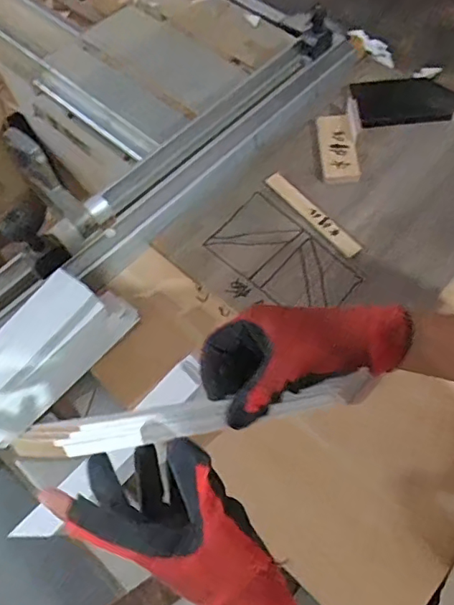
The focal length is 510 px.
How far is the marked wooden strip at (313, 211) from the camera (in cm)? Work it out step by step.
Opposite edges: (270, 175), (356, 255)
True size ≈ 16.9 cm
Size in pixels = √((356 − 270)² + (255 − 175)²) = 117 px
Depth = focal length × true size ÷ size in pixels = 510 × 16.9 ÷ 117 = 73.7 cm
